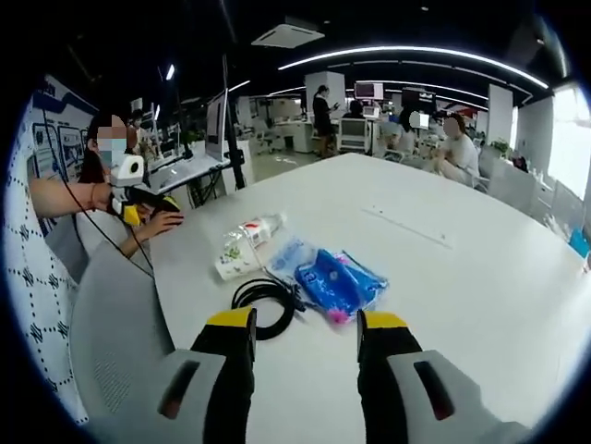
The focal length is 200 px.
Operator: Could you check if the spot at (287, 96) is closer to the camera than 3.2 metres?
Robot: No.
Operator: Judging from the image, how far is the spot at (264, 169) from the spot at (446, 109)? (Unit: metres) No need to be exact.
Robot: 5.1
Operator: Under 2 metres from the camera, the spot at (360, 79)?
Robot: No.
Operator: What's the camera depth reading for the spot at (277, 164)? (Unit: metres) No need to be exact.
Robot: 3.8
